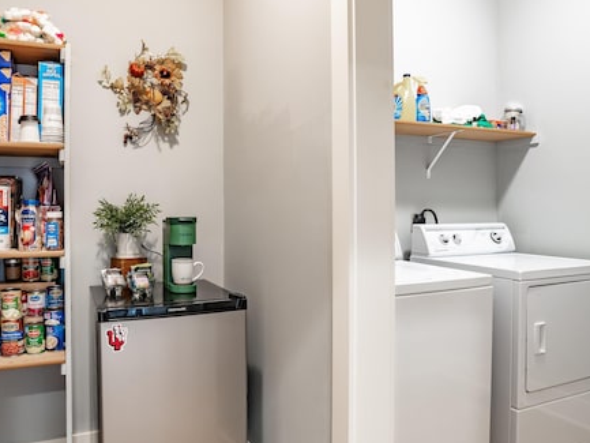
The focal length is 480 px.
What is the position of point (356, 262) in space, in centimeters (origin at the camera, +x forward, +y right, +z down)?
(139, 17, 12)

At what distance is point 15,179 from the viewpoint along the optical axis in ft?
6.22

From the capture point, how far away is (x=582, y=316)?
2.36 metres

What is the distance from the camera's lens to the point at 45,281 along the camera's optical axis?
78.1 inches

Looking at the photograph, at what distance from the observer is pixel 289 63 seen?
5.65 feet

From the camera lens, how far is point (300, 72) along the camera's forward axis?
5.41 feet

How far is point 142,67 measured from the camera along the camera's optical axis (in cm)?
217

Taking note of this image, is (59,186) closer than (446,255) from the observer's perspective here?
Yes

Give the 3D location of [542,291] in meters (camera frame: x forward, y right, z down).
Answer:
(2.21, 1.08, 0.30)

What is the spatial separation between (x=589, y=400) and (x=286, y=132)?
1936 millimetres

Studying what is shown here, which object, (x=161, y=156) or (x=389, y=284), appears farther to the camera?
(x=161, y=156)

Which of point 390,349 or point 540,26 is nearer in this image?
point 390,349

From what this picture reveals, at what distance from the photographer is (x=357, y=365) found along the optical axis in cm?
139

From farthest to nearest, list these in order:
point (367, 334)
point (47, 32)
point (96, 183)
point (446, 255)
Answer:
point (446, 255)
point (96, 183)
point (47, 32)
point (367, 334)

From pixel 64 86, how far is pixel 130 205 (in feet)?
1.82

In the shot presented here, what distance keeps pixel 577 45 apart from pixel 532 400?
1.87 metres

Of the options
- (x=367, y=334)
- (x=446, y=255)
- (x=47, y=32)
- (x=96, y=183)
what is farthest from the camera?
(x=446, y=255)

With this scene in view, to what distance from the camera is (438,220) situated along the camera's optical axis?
115 inches

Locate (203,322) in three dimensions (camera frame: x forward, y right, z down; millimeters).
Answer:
(1744, -334, 367)

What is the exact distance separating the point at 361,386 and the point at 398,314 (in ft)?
1.48

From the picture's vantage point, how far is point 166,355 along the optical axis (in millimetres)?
1693

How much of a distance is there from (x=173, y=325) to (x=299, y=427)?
560mm

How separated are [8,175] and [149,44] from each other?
34.3 inches
